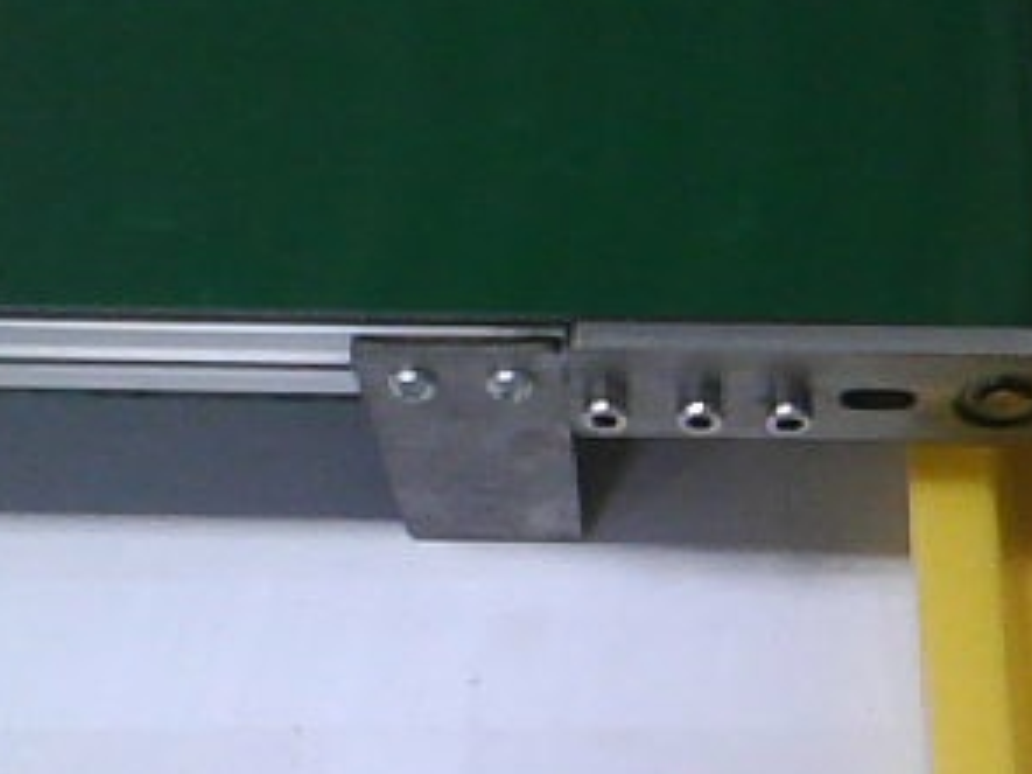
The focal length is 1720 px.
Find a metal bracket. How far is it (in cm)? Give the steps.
Position in the image: (474, 418)
Opposite edges: (379, 437), (571, 437)
Size in pixels = 571 - 379 = 192 px
Physical size ≈ 3.3 cm
Distance from the camera = focal length * physical size / size in pixels = 1720 * 3.3 / 192 = 29.6 cm
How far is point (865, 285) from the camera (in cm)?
26.6
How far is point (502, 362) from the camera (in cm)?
26.9
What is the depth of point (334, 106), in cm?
28.6
